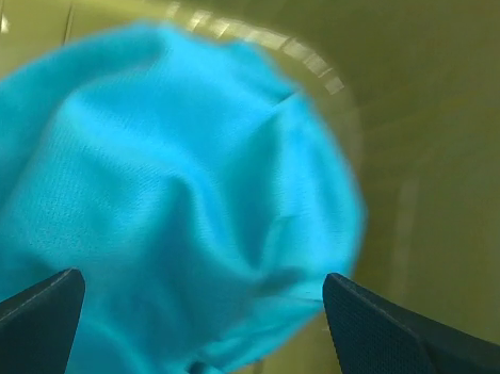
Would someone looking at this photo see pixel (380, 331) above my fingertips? No.
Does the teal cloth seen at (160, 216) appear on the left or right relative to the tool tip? Left, no doubt.
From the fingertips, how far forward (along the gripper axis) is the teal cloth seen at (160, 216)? About 1.5 cm.
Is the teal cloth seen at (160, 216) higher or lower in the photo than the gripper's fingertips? In the photo, the teal cloth seen at (160, 216) appears higher than the gripper's fingertips.
